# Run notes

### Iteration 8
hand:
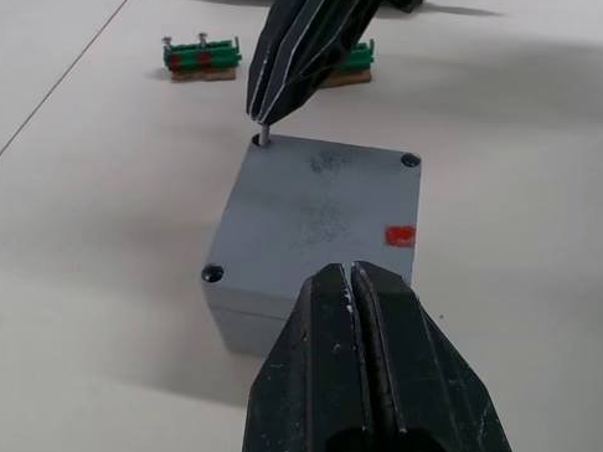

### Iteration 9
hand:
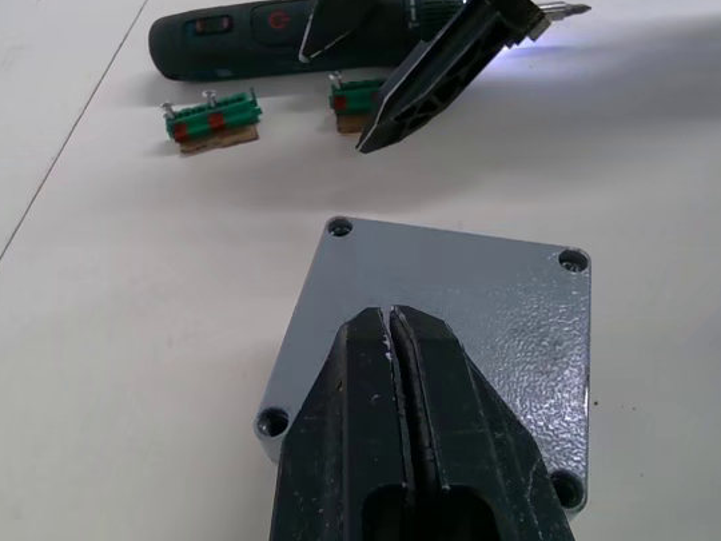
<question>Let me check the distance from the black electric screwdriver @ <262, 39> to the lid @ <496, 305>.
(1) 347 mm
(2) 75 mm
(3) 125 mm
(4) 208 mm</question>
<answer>4</answer>
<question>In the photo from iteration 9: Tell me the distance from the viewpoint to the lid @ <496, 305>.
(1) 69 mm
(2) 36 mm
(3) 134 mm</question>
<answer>3</answer>
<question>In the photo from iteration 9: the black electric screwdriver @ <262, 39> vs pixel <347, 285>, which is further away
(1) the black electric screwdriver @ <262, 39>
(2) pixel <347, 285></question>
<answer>1</answer>
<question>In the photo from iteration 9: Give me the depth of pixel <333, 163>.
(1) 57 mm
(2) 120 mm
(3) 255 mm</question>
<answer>3</answer>
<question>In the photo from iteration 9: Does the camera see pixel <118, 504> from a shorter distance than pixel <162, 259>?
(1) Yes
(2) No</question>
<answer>1</answer>
